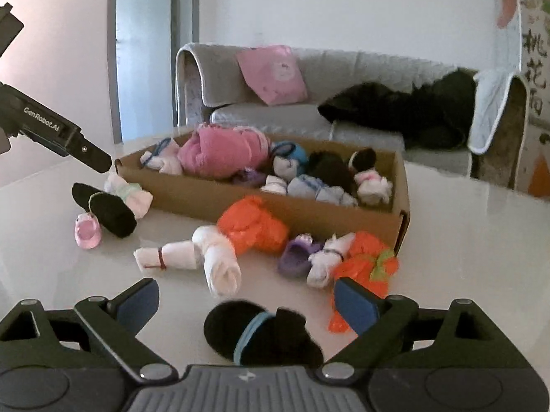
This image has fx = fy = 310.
Question: Locate the small purple slipper toy at 294,263 first; is the cardboard box at 204,199 on its left or right side in the image?
A: left
B: right
Answer: A

Question: To land on the cardboard box at 204,199, should the small purple slipper toy at 294,263 move up or down on screen?
A: down
B: up
Answer: B

